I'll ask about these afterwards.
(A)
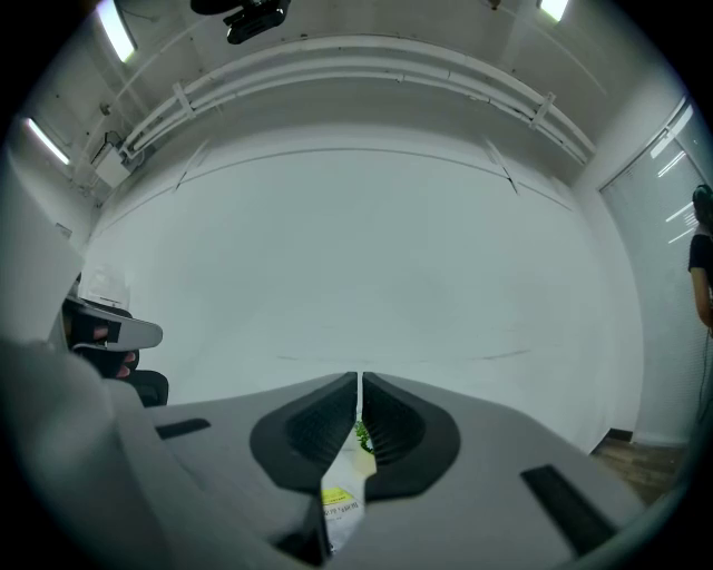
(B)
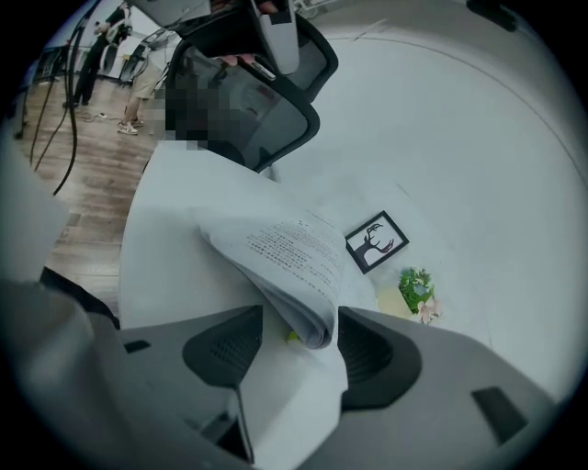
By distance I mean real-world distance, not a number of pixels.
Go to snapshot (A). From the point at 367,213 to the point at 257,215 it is twenty inches.
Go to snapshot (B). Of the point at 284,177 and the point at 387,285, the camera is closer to the point at 387,285.
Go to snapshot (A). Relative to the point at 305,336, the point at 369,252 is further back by four inches.
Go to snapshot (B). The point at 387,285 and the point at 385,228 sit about eight inches from each other.
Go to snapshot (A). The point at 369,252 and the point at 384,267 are three inches apart.
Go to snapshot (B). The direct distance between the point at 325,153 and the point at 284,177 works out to eleven inches.
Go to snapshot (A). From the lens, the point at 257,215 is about twenty-seven inches away.
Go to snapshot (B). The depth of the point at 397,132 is seventeen inches.
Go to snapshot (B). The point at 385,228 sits eighteen inches from the camera.
